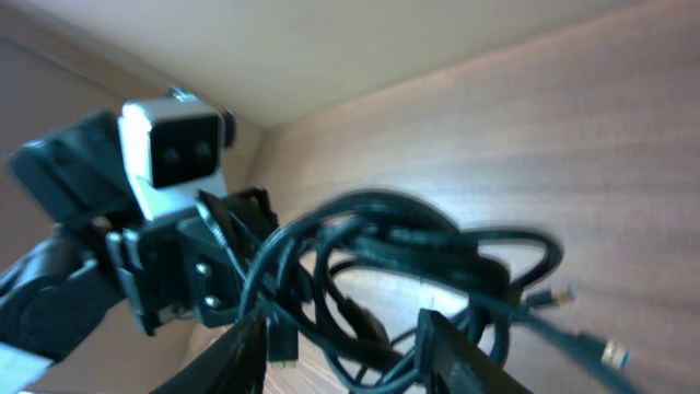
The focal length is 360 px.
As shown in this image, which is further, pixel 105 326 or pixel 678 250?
pixel 105 326

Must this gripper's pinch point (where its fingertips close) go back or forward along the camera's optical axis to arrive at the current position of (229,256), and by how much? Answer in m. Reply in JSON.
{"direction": "forward", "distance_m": 0.084}

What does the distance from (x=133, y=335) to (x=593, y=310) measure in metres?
0.959

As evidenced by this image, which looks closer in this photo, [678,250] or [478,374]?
[478,374]

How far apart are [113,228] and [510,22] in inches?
20.27

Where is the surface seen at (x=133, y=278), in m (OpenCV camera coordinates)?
(-0.115, 0.044, 0.190)

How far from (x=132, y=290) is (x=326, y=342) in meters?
0.114

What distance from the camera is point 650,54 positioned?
0.367 metres

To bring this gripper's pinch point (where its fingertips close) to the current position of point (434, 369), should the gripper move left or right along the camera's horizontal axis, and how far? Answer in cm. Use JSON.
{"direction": "right", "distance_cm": 2.1}

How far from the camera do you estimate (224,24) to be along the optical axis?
0.658 metres

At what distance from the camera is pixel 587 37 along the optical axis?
0.423m

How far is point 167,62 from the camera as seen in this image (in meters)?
0.864

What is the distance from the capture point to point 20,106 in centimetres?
75.8

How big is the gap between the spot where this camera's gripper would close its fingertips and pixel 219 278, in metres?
0.126

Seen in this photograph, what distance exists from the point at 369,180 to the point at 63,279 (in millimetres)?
468

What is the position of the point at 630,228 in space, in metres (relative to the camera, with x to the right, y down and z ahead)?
(0.264, 0.030, 0.326)

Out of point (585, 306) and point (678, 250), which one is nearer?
point (678, 250)

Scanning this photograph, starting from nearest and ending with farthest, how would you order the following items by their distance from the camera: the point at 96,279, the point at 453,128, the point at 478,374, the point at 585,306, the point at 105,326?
the point at 478,374 < the point at 96,279 < the point at 585,306 < the point at 453,128 < the point at 105,326

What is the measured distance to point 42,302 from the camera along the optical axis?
0.231 m

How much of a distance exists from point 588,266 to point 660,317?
64mm

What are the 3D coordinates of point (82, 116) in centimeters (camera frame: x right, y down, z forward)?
(-61.8, -18.7, 82.2)

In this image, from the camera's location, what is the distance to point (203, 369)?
0.061 metres

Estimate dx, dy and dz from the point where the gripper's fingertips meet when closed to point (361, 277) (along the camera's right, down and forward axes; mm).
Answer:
(24, 93, 465)

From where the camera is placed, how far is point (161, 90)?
3.040 ft

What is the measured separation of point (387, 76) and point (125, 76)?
2.190 ft

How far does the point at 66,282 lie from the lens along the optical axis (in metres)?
0.234

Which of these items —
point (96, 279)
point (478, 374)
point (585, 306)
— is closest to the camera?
point (478, 374)
